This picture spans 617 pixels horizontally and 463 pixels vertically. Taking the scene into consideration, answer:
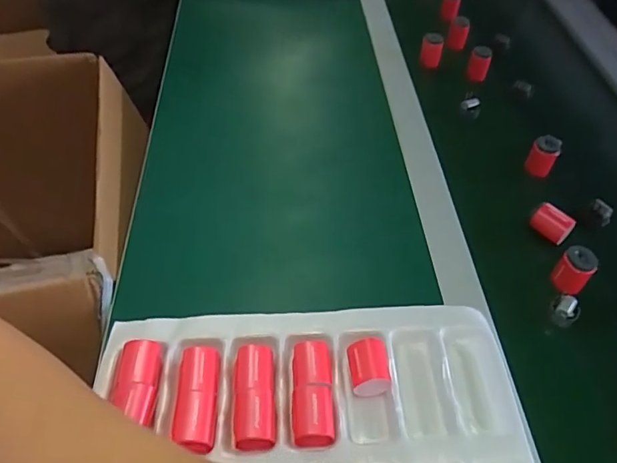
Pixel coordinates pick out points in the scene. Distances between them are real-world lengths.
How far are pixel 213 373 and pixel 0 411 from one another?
15.0cm

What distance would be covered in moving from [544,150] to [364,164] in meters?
0.23

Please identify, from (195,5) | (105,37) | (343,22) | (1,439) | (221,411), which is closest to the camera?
(1,439)

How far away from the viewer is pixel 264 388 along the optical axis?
1.249ft

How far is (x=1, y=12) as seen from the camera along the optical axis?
4.838 ft

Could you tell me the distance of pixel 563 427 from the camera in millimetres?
510

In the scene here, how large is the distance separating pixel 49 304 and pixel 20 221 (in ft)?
1.31

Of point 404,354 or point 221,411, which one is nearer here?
point 221,411

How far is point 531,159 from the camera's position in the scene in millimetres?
579

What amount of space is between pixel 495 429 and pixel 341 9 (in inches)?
26.40

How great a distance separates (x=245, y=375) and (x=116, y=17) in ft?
2.74

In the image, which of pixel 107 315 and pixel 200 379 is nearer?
pixel 200 379

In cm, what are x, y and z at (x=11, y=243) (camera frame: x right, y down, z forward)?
(-46.0, 1.8, 81.2)

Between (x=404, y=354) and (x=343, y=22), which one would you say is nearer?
(x=404, y=354)

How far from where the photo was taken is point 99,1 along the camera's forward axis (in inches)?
38.49

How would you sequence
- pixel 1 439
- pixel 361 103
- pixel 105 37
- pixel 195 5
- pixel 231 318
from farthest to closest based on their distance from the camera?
pixel 105 37, pixel 195 5, pixel 361 103, pixel 231 318, pixel 1 439

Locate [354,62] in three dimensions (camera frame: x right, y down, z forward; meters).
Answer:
(0.060, -0.219, 0.651)

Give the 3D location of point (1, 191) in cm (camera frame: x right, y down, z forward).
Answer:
(-40.8, -5.4, 69.8)

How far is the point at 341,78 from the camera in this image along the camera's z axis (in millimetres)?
662

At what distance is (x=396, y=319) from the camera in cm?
43.3

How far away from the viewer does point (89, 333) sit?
449 millimetres

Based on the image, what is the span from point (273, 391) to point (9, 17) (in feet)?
5.08

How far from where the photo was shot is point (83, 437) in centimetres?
25.5
